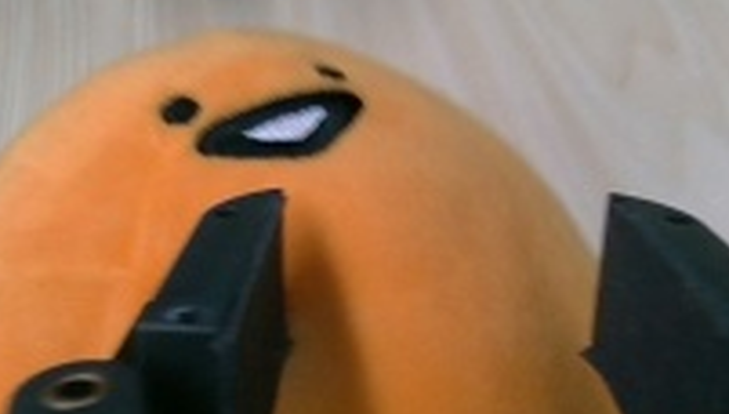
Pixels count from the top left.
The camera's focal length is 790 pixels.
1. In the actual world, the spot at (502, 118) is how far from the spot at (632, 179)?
About 1.8 inches.
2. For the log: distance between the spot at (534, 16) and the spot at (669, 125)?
~2.5 inches
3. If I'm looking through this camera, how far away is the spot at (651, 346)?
Maybe 3.4 inches.
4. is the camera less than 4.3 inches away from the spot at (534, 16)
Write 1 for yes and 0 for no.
0
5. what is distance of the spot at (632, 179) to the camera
It's 9.0 inches away.
